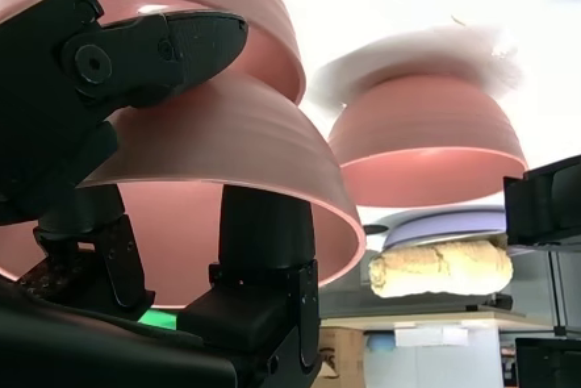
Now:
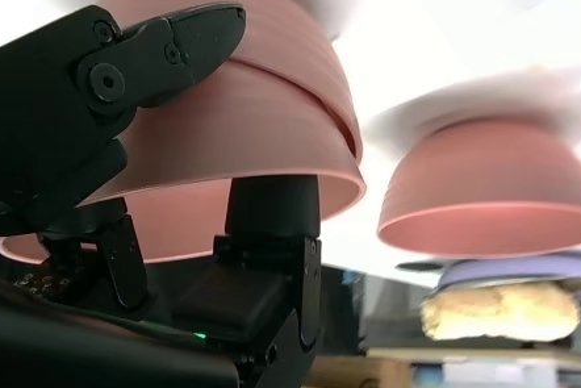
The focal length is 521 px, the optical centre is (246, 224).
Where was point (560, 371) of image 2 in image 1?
[501, 331]
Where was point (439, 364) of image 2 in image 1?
[391, 331]
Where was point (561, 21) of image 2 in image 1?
out of view
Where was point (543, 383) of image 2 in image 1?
[486, 344]
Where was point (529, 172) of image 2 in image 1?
[454, 120]
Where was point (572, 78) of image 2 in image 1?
[492, 31]
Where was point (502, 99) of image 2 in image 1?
[430, 53]
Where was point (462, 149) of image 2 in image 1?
[394, 101]
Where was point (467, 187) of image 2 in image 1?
[399, 136]
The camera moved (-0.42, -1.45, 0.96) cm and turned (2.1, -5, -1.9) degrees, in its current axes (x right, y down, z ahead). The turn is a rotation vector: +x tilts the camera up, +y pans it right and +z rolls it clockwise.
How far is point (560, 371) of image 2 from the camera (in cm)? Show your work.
Match in image 1: (501, 331)
Lens distortion: small
Corrected for the turn = (501, 331) rotated by (-2.1, 5, 1.9) degrees = (558, 367)
Disparity in y = 367 − 371 = -4 px, too small to triangulate
Estimated depth ≈ 181.9 cm
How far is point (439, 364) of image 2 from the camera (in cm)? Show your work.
Match in image 1: (391, 331)
Lens distortion: small
Corrected for the turn = (391, 331) rotated by (-2.1, 5, 1.9) degrees = (439, 360)
Disparity in y = 360 − 364 = -4 px, too small to triangulate
Estimated depth ≈ 195.7 cm
